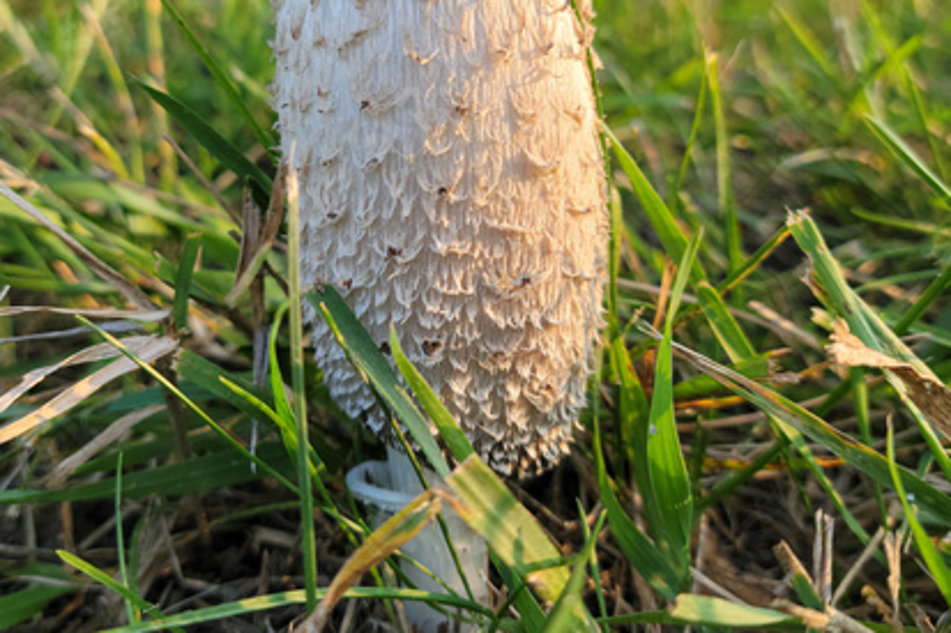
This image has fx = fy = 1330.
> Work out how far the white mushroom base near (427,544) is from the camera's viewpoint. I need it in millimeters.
Roughly 239 mm from the viewpoint.
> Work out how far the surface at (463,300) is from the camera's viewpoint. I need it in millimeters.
Roughly 212 mm from the viewpoint.
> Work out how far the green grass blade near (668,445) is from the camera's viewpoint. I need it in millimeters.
Roughly 204 mm from the viewpoint.
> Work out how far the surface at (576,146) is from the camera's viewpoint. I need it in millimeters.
Roughly 215 mm from the viewpoint.
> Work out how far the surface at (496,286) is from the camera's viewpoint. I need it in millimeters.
Roughly 211 mm from the viewpoint.
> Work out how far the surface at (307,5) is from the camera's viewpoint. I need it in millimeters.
Roughly 215 mm from the viewpoint.
